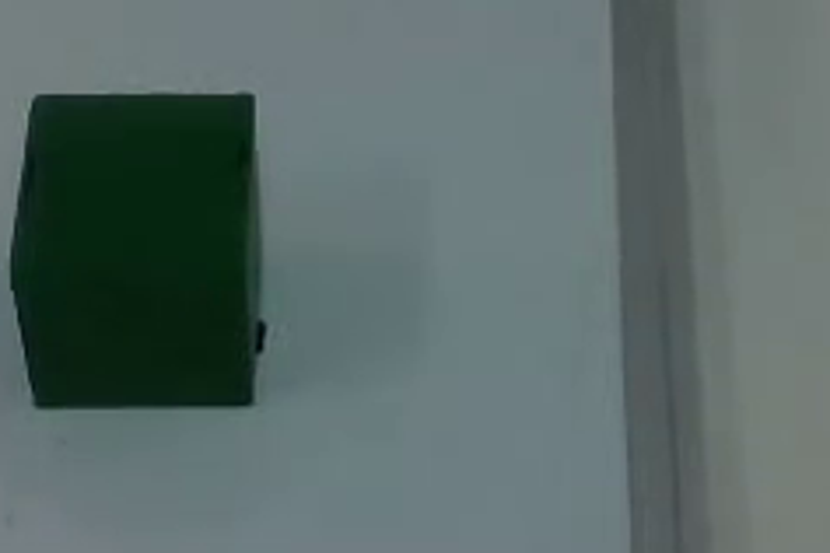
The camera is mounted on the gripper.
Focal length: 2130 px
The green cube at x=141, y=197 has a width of 50 mm.
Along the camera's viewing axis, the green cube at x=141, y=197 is 446 mm out.
